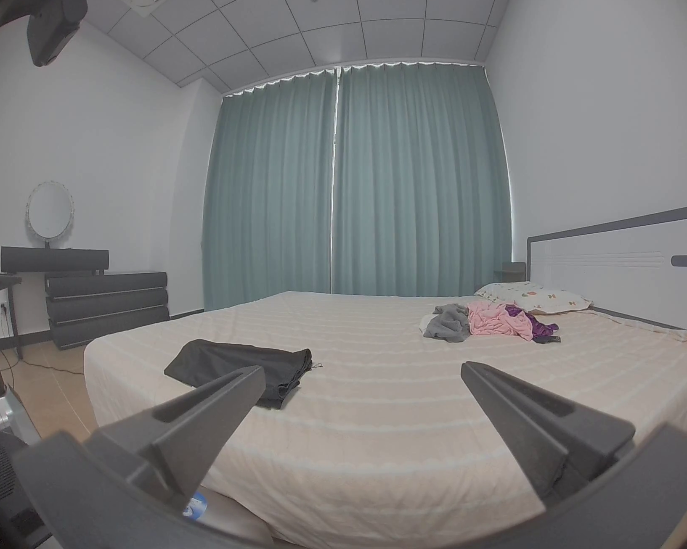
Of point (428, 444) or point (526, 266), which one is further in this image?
point (526, 266)

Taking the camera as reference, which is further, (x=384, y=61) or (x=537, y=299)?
(x=384, y=61)

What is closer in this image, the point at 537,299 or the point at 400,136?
the point at 537,299

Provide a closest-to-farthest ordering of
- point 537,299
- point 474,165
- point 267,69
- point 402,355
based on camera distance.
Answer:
point 402,355 → point 537,299 → point 474,165 → point 267,69

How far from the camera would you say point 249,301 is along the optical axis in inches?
91.12

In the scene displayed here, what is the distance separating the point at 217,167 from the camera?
90.64 inches

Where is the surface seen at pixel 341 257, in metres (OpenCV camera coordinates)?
(-0.019, -0.156, 2.009)

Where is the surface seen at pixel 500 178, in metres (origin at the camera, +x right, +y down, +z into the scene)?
(1.453, -0.877, 1.618)

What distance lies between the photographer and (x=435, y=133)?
171.8cm

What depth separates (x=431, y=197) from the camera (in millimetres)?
1779

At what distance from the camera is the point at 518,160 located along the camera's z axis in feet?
4.548

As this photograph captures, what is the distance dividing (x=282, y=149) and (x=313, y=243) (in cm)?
110.7

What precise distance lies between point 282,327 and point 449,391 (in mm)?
631

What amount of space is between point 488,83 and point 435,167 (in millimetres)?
1293

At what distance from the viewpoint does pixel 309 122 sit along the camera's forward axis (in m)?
1.991

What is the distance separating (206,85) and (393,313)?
3.357m

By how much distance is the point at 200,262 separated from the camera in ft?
7.747

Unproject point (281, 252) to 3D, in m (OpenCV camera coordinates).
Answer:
(-0.630, -0.214, 2.167)

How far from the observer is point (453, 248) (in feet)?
5.846

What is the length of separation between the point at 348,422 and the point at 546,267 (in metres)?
1.604

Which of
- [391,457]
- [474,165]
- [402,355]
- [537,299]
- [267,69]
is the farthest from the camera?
[267,69]

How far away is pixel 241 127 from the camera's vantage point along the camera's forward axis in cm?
220.0

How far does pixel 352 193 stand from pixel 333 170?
0.304 meters
